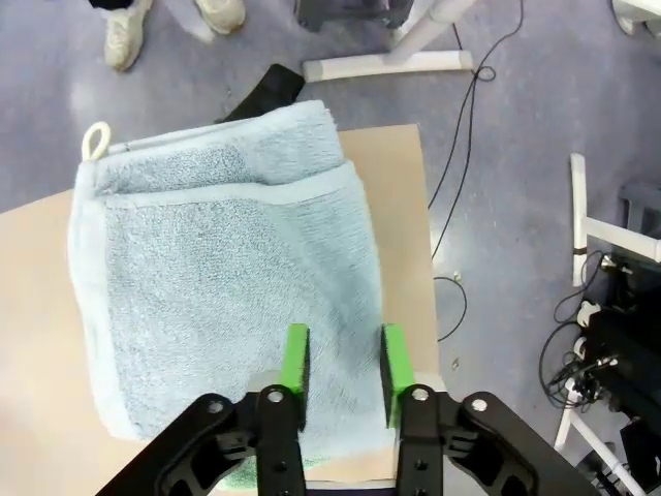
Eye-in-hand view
Camera distance of the spot at pixel (457, 319)?
(A) 126 centimetres (B) 12 centimetres (C) 26 centimetres (D) 58 centimetres
A
Could you estimate how far the spot at pixel (580, 346) is from the camera?
(A) 128 centimetres (B) 210 centimetres
A
When you look at this picture and think about how far things are from the camera, which would you say is nearer, the spot at pixel (36, 337) or the grey towel at (222, 300)?
(A) the spot at pixel (36, 337) (B) the grey towel at (222, 300)
B
Which has more distance from the camera: the spot at pixel (374, 354) or the spot at pixel (617, 213)?
(A) the spot at pixel (617, 213) (B) the spot at pixel (374, 354)
A
camera to the spot at pixel (350, 468) distance pls
(A) 110 centimetres (B) 28 centimetres (C) 55 centimetres (D) 14 centimetres
B
If I'm looking through this camera, how far away is the spot at pixel (596, 122)?
(A) 181 centimetres (B) 67 centimetres (C) 110 centimetres
C
